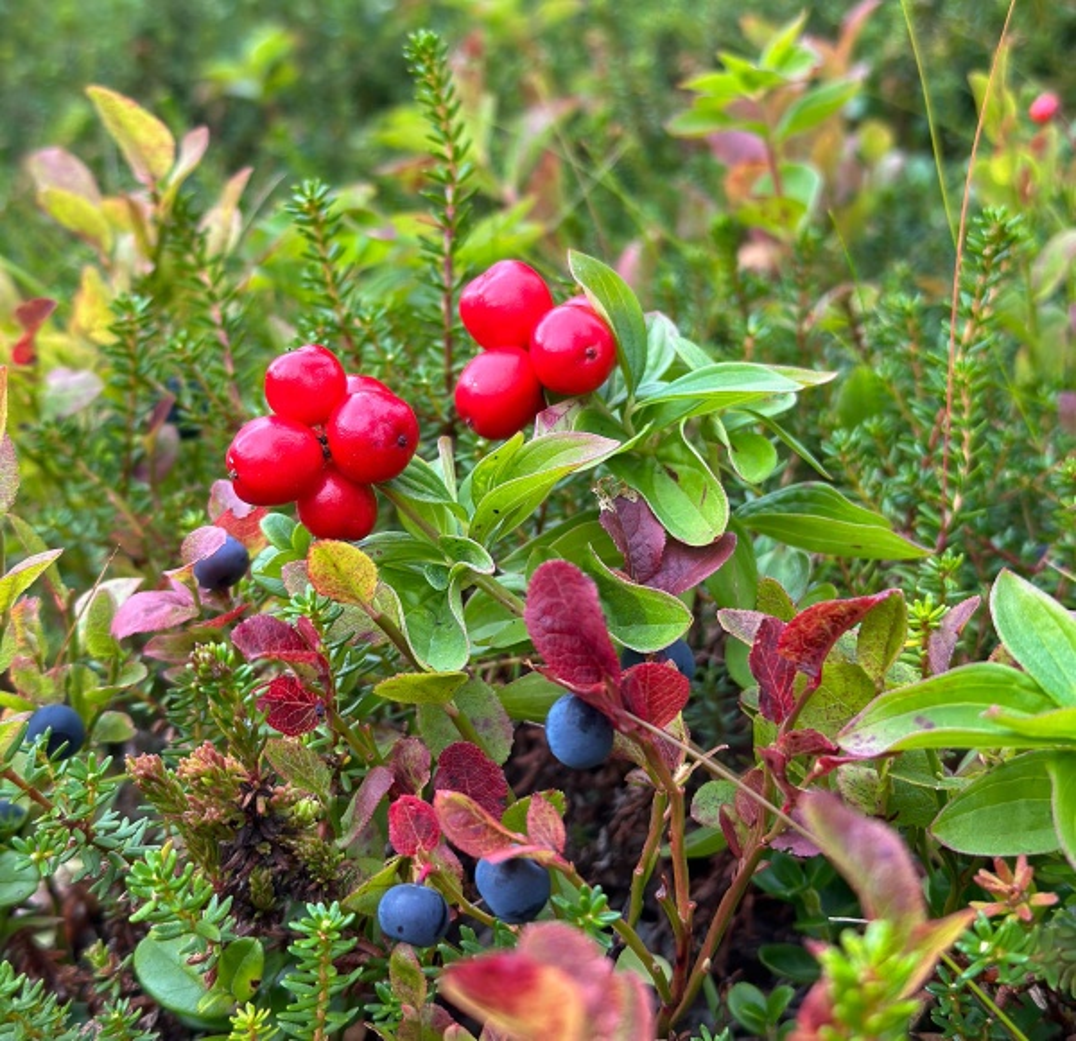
Range to the blueberry near column 513, row 889? Answer in cm.
=> 18.2
Range to the green stem near column 624, row 937? Answer in cm.
=> 18.8
Range to the red leaf near column 571, row 627? Answer in cm.
=> 17.5
